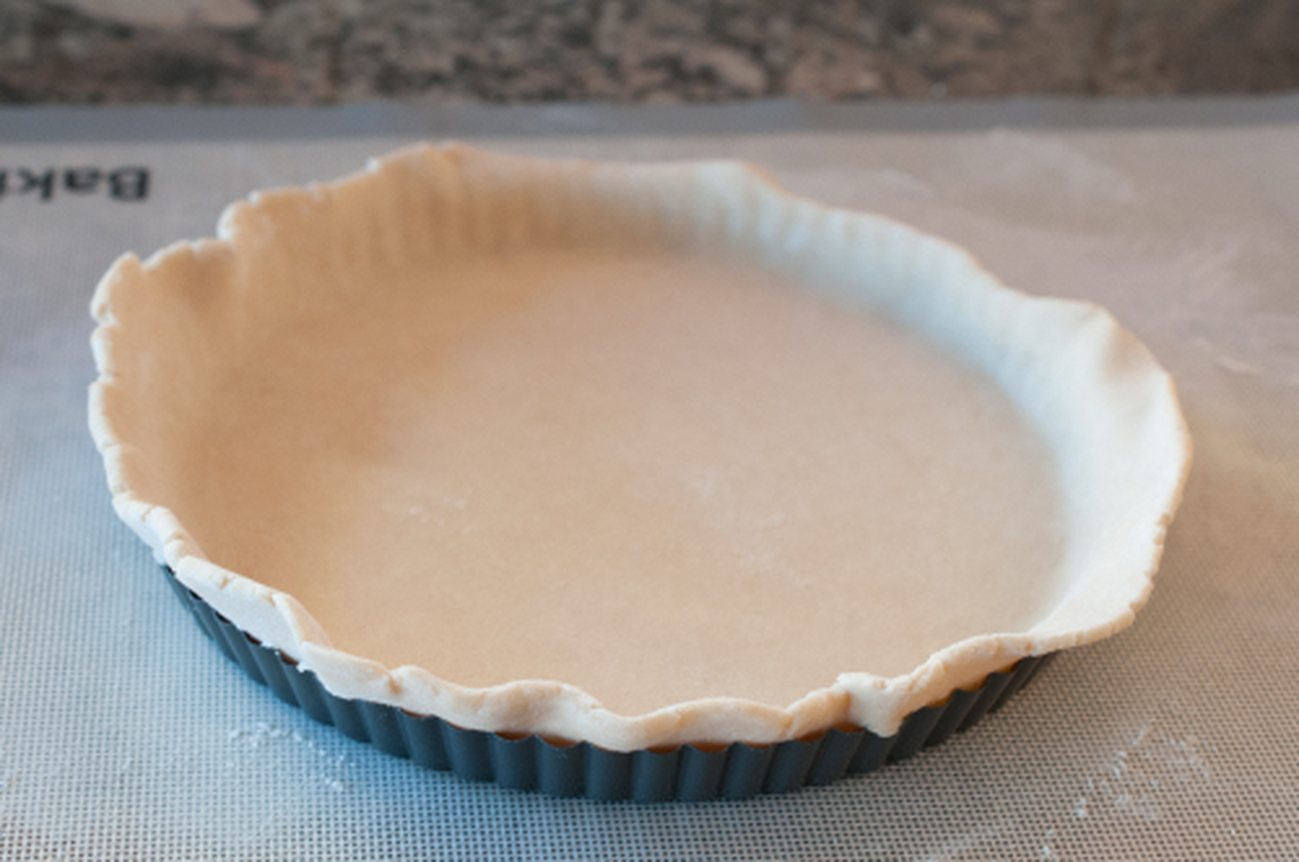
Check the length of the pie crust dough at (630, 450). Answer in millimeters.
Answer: About 260 mm.
